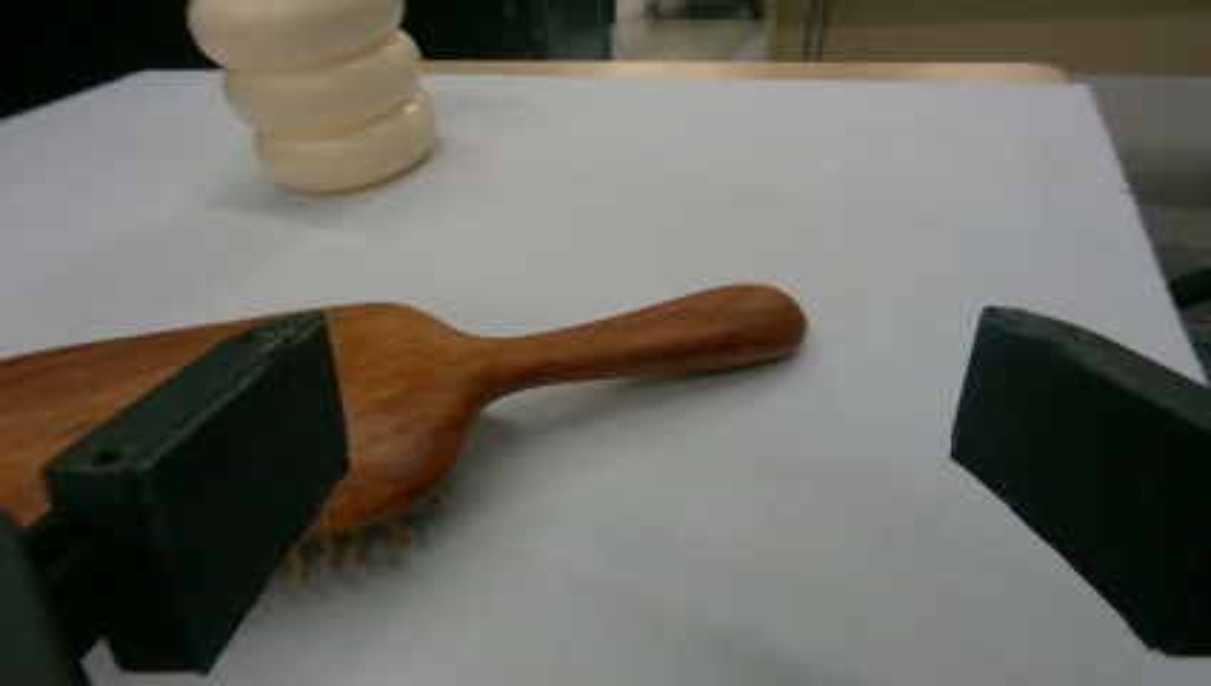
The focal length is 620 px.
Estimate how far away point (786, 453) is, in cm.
16.7
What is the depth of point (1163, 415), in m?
0.063
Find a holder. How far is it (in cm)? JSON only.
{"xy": [321, 98], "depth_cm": 30.4}
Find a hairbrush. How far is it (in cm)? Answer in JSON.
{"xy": [429, 373], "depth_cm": 16.1}
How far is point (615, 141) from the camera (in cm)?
34.7
